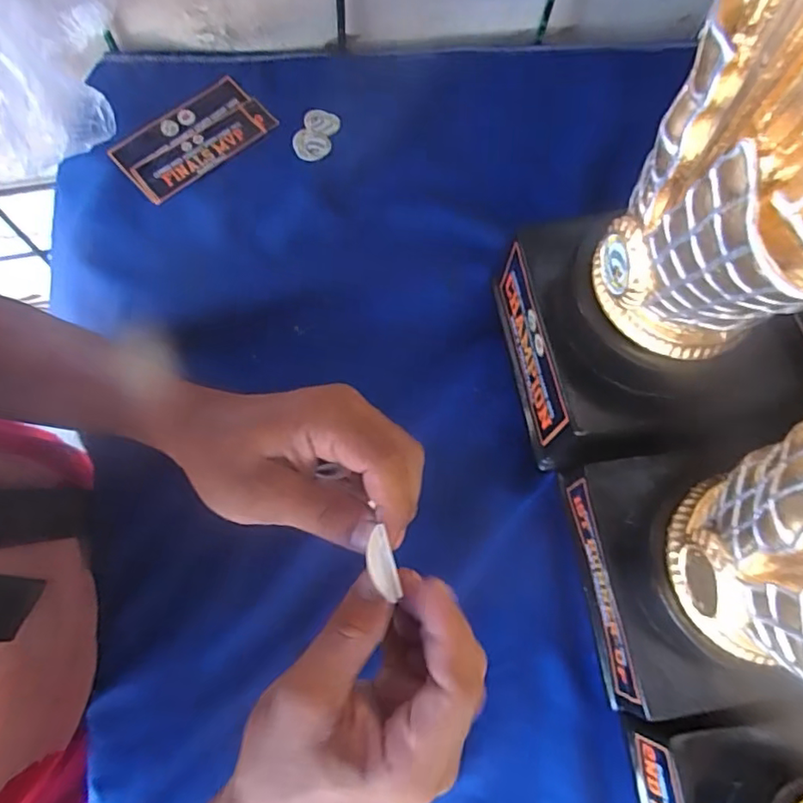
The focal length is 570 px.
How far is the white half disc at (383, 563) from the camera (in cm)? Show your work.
Edges: (374, 525), (396, 603)
Real size ≈ 3.6 cm
Size in the image = √((396 - 374)² + (603 - 525)²) = 81 px
Distance = focal length · real size / size in the image = 570 · 3.6 / 81 = 25.3 cm
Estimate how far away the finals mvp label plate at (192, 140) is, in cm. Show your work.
Edges: (129, 180), (254, 98)
Real size ≈ 14.3 cm
Size in the image = √((254 - 129)² + (180 - 98)²) = 149 px
Distance = focal length · real size / size in the image = 570 · 14.3 / 149 = 54.7 cm
